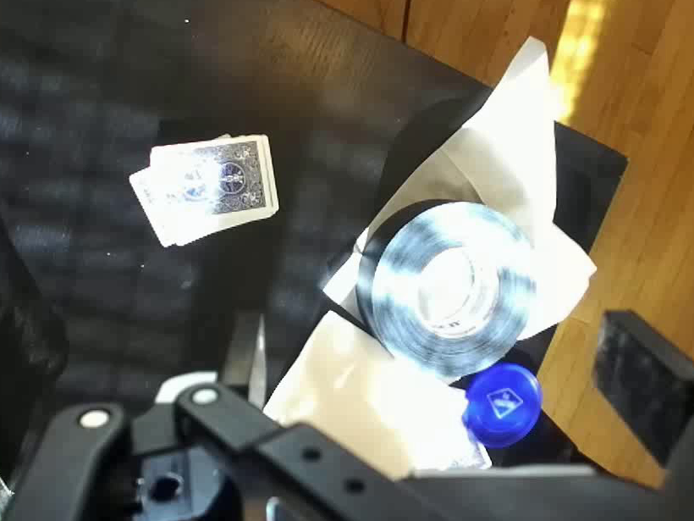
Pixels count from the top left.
[request] Report the depth value at point (365,402). Answer in millimeters. A rough figure will do.
[reply] about 578 mm
[request] Estimate how far point (382,39) lies from point (365,402) in the physical scene. Answer in millimeters. A rough figure will do.
[reply] about 324 mm
[request] What distance separates point (624,283) from the camera? Answer in millimeters. A rough figure will do.
[reply] about 1637 mm
[request] the depth at point (231,460)? Answer in millimeters. A rough figure will do.
[reply] about 96 mm
[request] How much more depth does point (382,39) have than point (531,516)? Answer in millimeters. A rough figure will do.
[reply] about 440 mm
